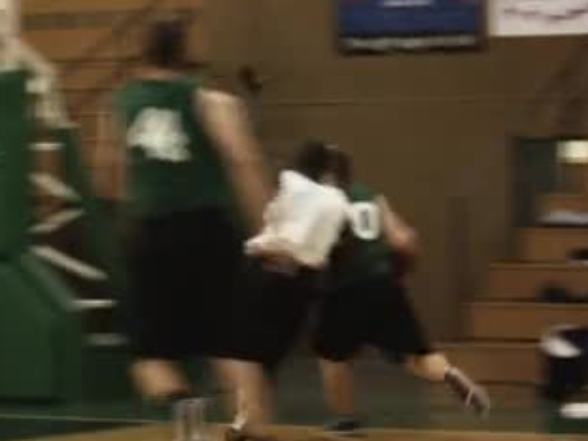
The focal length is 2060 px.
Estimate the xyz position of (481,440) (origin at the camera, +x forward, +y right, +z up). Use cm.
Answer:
(1144, 104, -122)

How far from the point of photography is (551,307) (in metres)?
15.0

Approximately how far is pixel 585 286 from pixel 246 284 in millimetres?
6815

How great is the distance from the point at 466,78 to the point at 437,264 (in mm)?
1679

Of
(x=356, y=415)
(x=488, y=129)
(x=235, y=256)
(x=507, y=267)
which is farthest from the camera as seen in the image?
(x=488, y=129)

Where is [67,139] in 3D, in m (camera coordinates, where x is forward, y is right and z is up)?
(14.73, -1.63, 0.58)

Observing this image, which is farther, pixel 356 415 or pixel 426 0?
pixel 426 0

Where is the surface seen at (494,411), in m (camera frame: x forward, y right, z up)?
(13.19, 1.28, -1.22)

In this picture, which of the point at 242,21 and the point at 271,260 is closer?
the point at 271,260

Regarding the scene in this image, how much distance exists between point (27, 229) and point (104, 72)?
481 cm

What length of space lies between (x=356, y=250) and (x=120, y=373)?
3358 mm

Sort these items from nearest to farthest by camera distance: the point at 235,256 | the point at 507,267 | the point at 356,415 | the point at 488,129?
the point at 235,256, the point at 356,415, the point at 507,267, the point at 488,129

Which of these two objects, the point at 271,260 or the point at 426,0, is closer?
the point at 271,260

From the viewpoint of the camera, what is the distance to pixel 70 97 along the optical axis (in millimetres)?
18322

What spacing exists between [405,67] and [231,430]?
28.2 feet

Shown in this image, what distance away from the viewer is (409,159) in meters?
18.6

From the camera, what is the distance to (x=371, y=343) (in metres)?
11.8

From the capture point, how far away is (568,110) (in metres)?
18.2

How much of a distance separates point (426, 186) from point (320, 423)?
6227 millimetres

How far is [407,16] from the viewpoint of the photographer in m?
18.7

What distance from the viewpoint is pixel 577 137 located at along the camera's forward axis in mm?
17971

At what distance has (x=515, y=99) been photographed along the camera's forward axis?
1830cm

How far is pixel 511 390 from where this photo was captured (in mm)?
14601
